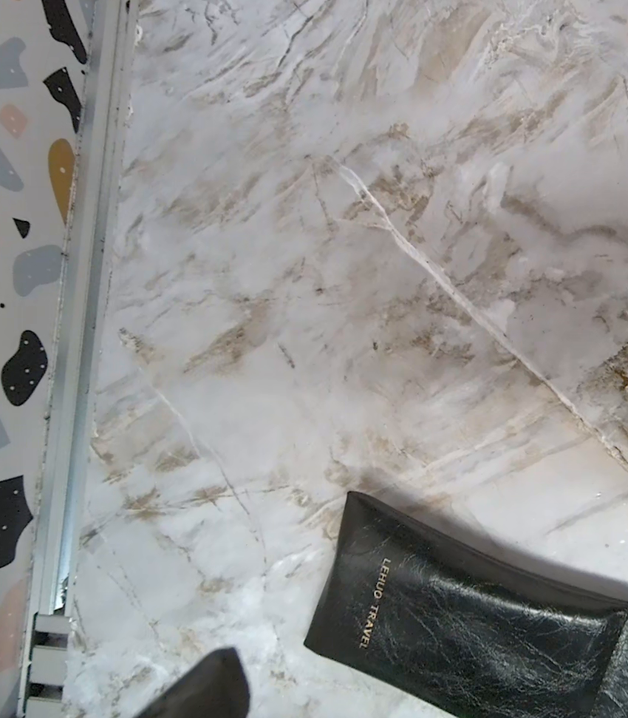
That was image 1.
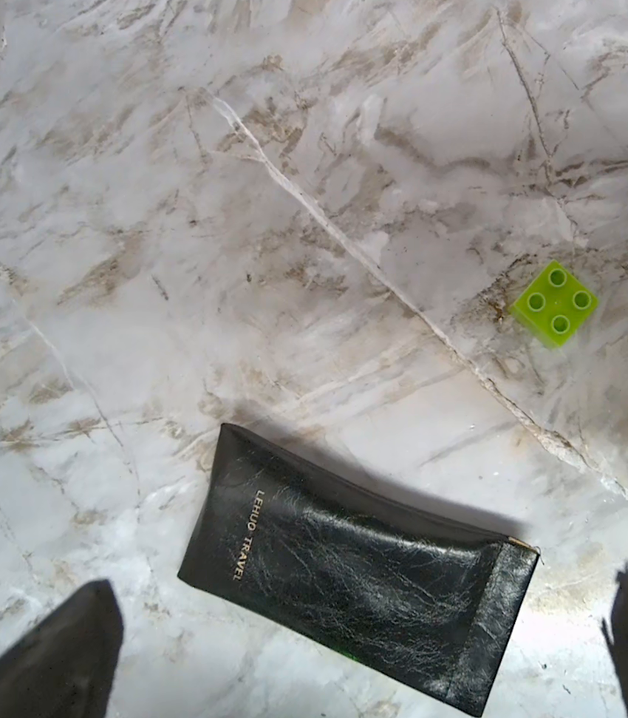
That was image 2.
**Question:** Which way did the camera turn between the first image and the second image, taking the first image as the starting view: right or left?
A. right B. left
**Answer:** A

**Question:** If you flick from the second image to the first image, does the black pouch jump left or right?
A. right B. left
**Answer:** A

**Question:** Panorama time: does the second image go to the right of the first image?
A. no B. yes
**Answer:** B

